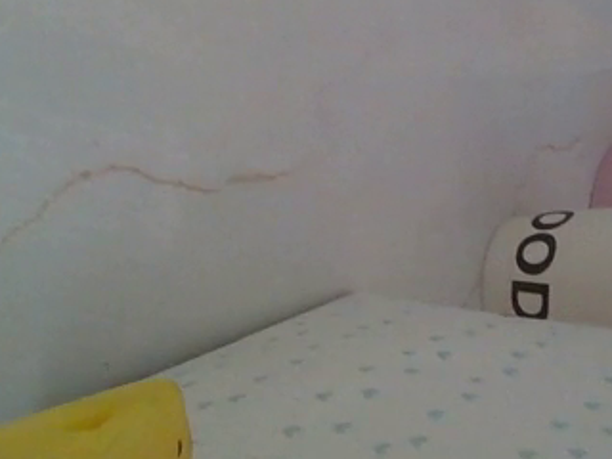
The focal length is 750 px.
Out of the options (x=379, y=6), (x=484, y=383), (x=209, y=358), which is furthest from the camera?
(x=379, y=6)

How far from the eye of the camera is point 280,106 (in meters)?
0.224

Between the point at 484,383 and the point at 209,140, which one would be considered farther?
the point at 209,140

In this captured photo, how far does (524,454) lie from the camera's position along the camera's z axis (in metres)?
0.141

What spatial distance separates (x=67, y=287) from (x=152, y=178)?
0.108 feet

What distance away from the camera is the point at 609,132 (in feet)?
1.403

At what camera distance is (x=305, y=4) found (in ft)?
0.750

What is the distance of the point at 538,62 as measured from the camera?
352 mm

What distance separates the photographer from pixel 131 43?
185 mm

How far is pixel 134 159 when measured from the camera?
0.621 ft

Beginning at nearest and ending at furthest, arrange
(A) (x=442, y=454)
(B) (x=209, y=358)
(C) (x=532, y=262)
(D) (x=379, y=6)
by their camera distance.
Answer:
(A) (x=442, y=454) < (B) (x=209, y=358) < (D) (x=379, y=6) < (C) (x=532, y=262)

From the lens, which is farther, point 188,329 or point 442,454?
point 188,329

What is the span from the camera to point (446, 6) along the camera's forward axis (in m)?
0.288

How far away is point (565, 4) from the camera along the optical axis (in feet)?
1.224

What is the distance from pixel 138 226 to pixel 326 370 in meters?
0.058

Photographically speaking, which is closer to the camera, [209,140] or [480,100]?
[209,140]

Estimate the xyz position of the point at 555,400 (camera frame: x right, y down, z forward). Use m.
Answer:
(0.054, 0.037, 0.163)

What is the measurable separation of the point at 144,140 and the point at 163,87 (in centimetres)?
1.5

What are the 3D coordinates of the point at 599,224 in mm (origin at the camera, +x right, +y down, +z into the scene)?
(119, -1, 295)

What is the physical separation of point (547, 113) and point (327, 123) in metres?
0.168

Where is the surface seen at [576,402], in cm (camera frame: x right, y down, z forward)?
(5.8, 3.7, 16.1)

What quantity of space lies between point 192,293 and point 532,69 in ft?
0.717

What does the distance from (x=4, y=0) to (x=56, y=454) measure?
0.380ft
